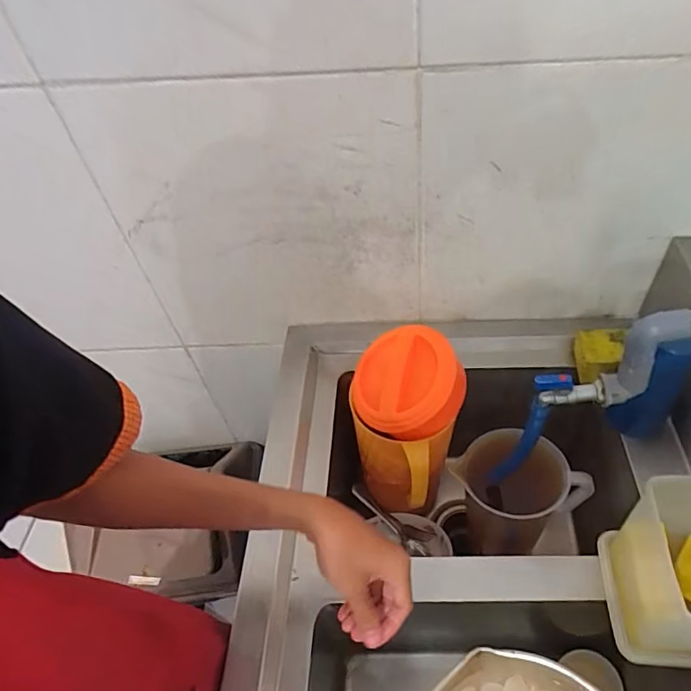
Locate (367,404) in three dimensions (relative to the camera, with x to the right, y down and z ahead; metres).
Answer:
(0.033, 0.083, 0.673)

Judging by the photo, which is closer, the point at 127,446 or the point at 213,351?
the point at 127,446

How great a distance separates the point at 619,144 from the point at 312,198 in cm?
37.4

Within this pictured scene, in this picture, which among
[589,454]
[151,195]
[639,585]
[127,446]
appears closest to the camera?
[127,446]

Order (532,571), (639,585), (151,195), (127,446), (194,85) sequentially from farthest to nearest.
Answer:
1. (151,195)
2. (194,85)
3. (532,571)
4. (639,585)
5. (127,446)

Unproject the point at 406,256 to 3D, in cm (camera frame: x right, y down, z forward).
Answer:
(9.1, -11.9, 73.6)

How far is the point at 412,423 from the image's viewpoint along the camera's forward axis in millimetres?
641

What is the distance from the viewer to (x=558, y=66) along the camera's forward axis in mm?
556

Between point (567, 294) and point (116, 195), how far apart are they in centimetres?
63.1

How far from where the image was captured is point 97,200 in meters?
0.698

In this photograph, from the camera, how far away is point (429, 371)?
64.1 cm

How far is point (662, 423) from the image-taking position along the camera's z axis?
2.065 ft

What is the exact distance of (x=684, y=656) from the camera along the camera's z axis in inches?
17.20

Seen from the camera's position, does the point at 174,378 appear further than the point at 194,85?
Yes

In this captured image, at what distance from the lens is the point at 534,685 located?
41.1cm

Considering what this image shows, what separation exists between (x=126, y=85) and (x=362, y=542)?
51.9 cm

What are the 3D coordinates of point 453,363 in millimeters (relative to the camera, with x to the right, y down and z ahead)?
(143, 26, 649)

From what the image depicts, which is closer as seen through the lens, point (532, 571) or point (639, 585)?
point (639, 585)

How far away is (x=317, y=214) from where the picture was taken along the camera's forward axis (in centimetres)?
70.2

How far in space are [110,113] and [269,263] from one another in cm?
24.4

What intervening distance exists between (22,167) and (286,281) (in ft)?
1.068

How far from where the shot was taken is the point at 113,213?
0.710 m

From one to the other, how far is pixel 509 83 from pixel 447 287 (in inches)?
10.93
